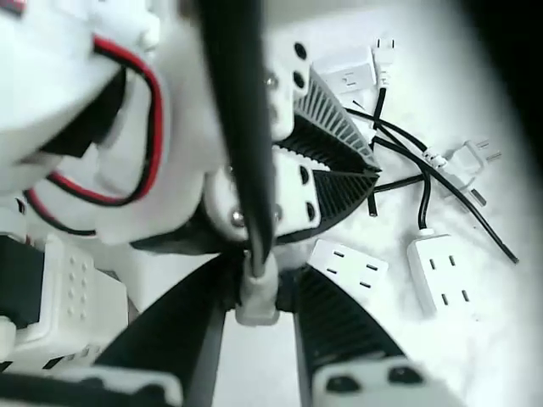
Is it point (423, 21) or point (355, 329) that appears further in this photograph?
point (423, 21)

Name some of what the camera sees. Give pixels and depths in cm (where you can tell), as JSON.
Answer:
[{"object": "black cord", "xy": [242, 128]}, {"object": "held plug", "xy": [254, 298], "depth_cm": 12.3}]

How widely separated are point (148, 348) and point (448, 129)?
279mm

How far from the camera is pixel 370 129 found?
0.302 meters

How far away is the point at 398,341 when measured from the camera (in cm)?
23.4

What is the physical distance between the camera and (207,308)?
10.1 cm

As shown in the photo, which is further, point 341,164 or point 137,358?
point 341,164

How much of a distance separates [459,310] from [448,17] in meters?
0.257

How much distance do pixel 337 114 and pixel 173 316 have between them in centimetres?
9.4

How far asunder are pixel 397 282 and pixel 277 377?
95 millimetres

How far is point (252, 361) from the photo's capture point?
0.778 ft

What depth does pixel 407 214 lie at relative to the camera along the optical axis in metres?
0.267

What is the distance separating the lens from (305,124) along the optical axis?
137 millimetres

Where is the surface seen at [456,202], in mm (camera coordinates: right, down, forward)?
(131, 3, 267)

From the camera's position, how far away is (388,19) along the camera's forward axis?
35.4 centimetres

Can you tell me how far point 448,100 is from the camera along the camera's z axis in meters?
0.305

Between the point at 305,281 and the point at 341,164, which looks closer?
the point at 305,281

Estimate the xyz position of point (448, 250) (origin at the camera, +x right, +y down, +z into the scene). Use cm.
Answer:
(11.8, 3.4, 25.2)
